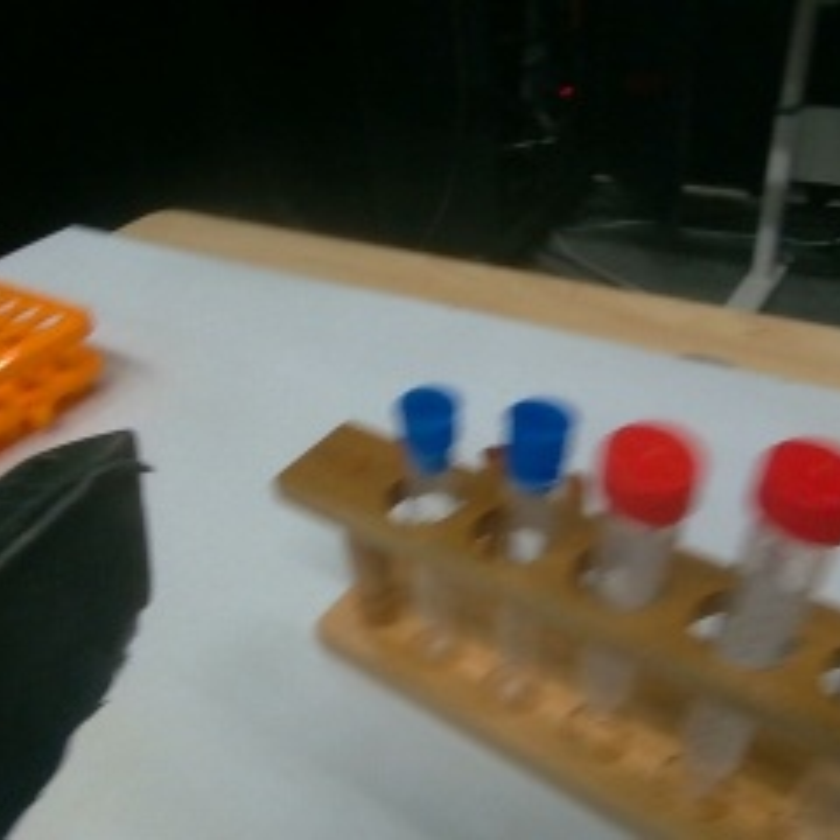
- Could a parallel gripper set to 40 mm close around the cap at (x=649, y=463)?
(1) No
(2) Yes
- (2)
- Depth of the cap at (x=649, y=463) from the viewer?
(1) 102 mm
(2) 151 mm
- (2)
